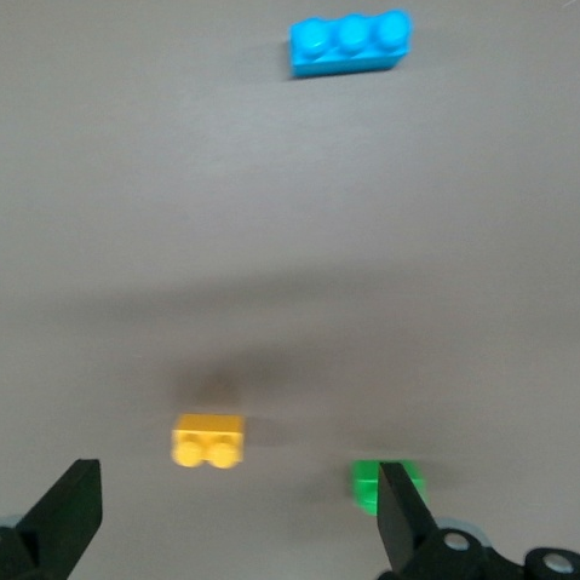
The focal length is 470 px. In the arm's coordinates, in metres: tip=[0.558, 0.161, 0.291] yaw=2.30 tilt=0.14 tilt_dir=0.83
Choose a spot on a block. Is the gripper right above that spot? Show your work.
Block: pixel (352, 44)
Where the gripper would land: (256, 288)
Error right in the picture ≈ 0.082 m
Error up in the picture ≈ 0.206 m
Picture right, in the arm's axes = (cos(yaw), sin(yaw)) = (cos(2.30), sin(2.30)) = (-0.666, 0.746)
Picture up, in the arm's axes = (-sin(yaw), cos(yaw)) = (-0.746, -0.666)
Move = error right × picture right + error up × picture up = 0.082 × (-0.666, 0.746) + 0.206 × (-0.746, -0.666) = (-0.208, -0.076) m
Goal = tip + move = (0.558, 0.161) + (-0.208, -0.076) = (0.350, 0.085) m
Length of the move = √((-0.208)² + (-0.076)²) = 0.221 m
Lined up (within 0.02 m)? 0.221 ≥ 0.02, so no
